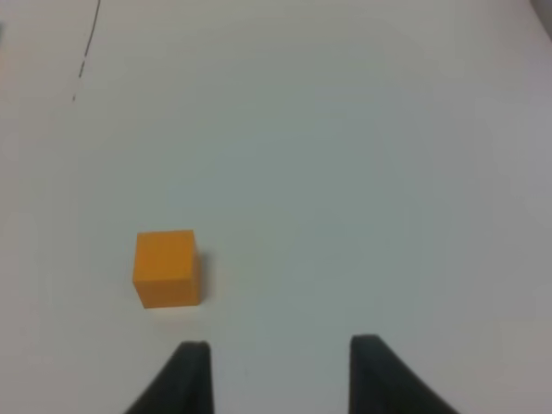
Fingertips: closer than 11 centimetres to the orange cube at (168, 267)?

no

